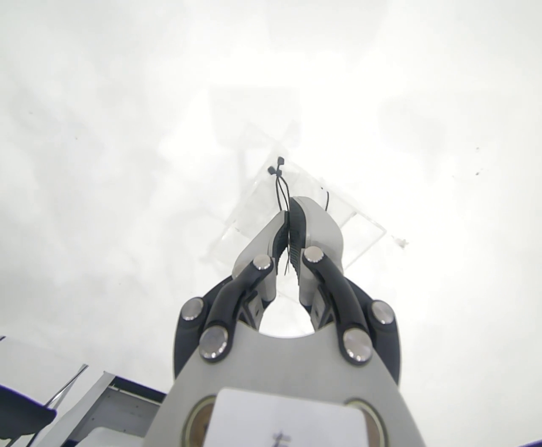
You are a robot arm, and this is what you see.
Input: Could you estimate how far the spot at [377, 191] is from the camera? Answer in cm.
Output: about 16.0 centimeters
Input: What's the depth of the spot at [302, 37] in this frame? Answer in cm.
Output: about 12.2 centimeters
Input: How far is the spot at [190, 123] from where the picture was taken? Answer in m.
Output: about 0.144 meters
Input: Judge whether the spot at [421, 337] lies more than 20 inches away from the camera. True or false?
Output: false
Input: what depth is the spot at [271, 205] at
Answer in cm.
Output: about 16.8 centimeters
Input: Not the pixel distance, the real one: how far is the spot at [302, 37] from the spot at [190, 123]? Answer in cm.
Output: about 9.8 centimeters
